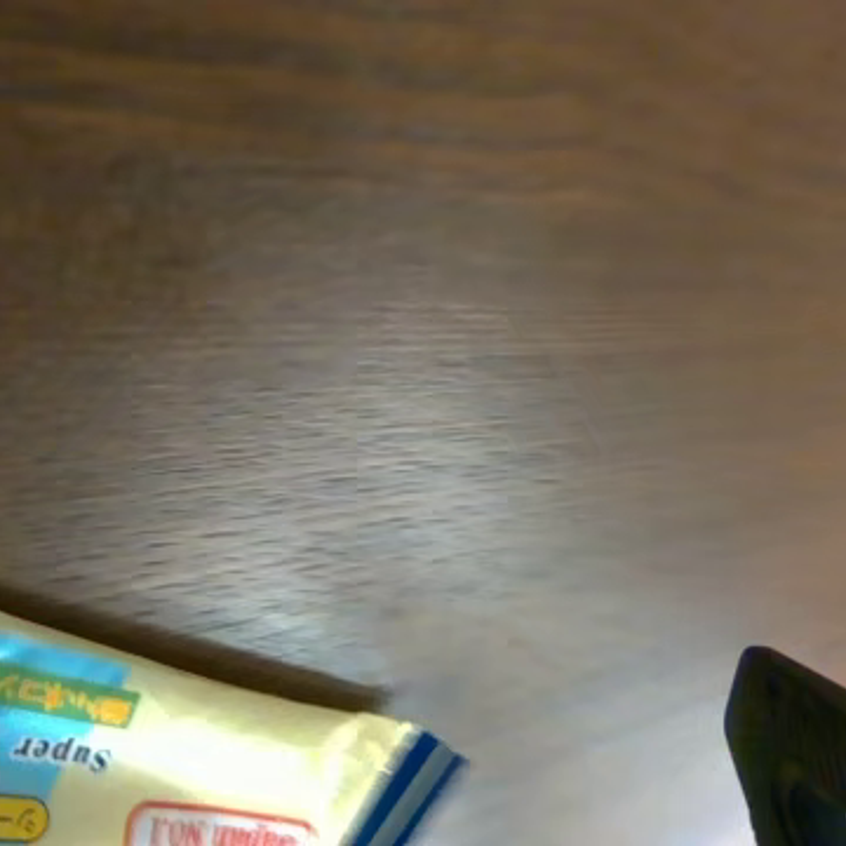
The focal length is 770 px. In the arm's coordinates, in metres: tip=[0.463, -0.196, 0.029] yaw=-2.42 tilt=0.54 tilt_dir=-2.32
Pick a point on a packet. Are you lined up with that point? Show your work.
Packet: at (146, 755)
Spot straight below the gripper: (235, 551)
Gap right in the image ≈ -0.020 m
Gap up in the image ≈ -0.026 m
Image right, in the arm's axes = (cos(yaw), sin(yaw)) = (cos(-2.42), sin(-2.42)) = (-0.751, -0.661)
Image up, in the arm's axes = (-sin(yaw), cos(yaw)) = (0.661, -0.751)
Move = gap right · image right + gap up · image up = -0.020 · (-0.751, -0.661) + (-0.026) · (0.661, -0.751) = (-0.002, 0.033) m
Goal = tip + move = (0.463, -0.196) + (-0.002, 0.033) = (0.461, -0.163) m
Length of the move = √((-0.002)² + 0.033²) = 0.033 m
Lined up (within 0.02 m)? 0.033 ≥ 0.02, so no
